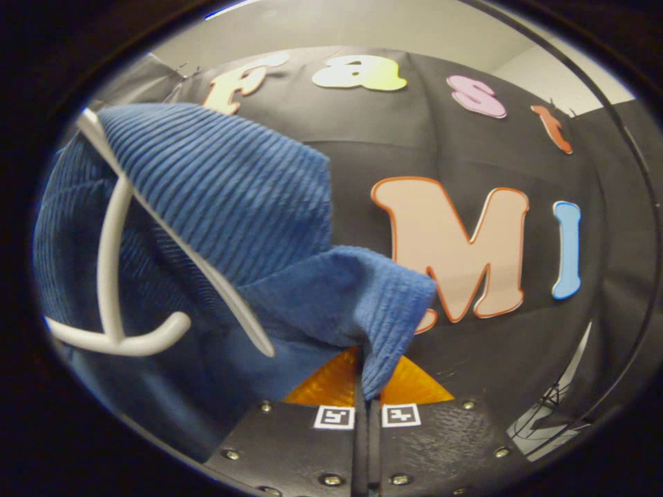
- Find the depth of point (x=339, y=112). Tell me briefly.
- 37.4 centimeters or so.
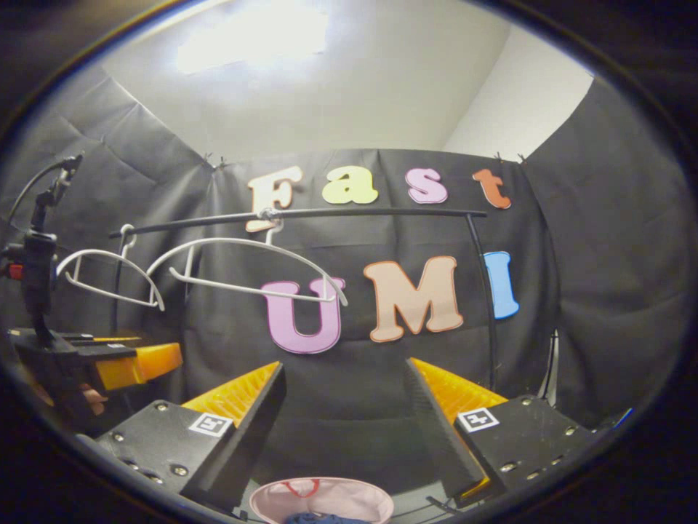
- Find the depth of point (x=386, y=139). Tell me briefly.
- 196.6 centimeters or so.
